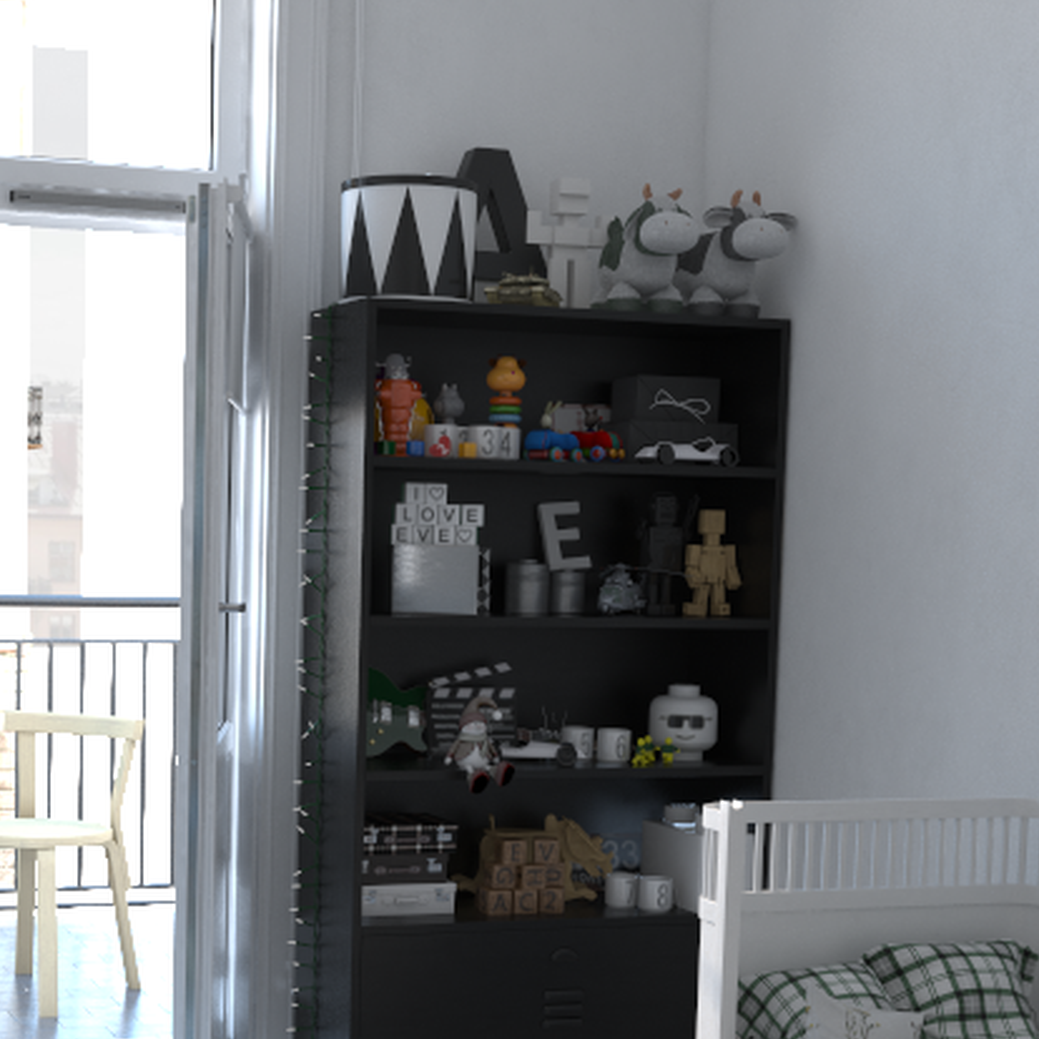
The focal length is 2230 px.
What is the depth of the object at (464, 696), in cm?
464.7
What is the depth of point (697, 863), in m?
4.64
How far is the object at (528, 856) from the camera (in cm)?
468.6
